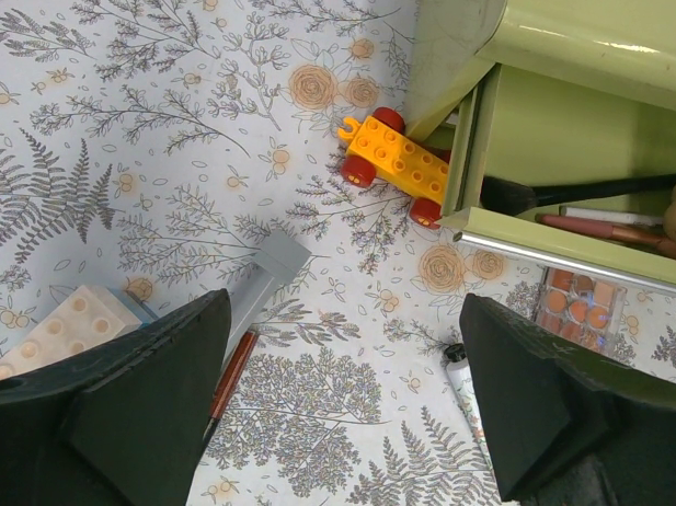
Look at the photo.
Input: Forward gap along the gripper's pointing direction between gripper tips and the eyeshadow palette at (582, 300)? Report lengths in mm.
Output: 139 mm.
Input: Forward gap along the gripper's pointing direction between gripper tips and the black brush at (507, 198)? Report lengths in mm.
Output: 138 mm.
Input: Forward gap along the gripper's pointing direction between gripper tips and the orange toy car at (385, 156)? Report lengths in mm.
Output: 201 mm.
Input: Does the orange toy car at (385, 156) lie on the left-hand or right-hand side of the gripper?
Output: Right.
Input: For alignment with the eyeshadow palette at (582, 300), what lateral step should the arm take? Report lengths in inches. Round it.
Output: Right 8 in.
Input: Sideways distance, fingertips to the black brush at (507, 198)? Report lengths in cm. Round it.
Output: Right 10 cm.
